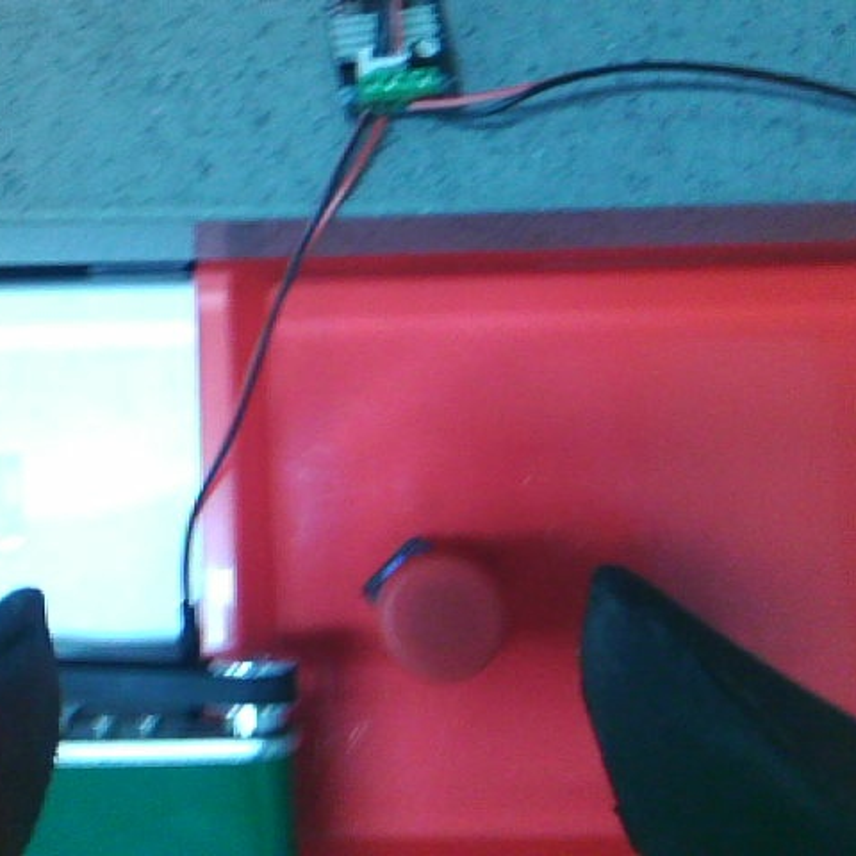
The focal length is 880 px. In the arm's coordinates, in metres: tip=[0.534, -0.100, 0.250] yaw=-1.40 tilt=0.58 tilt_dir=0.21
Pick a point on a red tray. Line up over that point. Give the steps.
Red tray: pixel (666, 414)
Spot straight below the gripper: (342, 619)
Offset right in the image ≈ 0.123 m
Offset up in the image ≈ 0.073 m
Image right, in the arm's axes = (cos(yaw), sin(yaw)) = (cos(-1.40), sin(-1.40)) = (0.170, -0.985)
Image up, in the arm's axes = (-sin(yaw), cos(yaw)) = (0.985, 0.170)
Move = offset right × image right + offset up × image up = 0.123 × (0.170, -0.985) + 0.073 × (0.985, 0.170) = (0.093, -0.109) m
Target = tip + move = (0.534, -0.100) + (0.093, -0.109) = (0.627, -0.209) m
Length of the move = √(0.093² + (-0.109)²) = 0.143 m
Already lined up (within 0.02 m)? 0.143 ≥ 0.02, so no
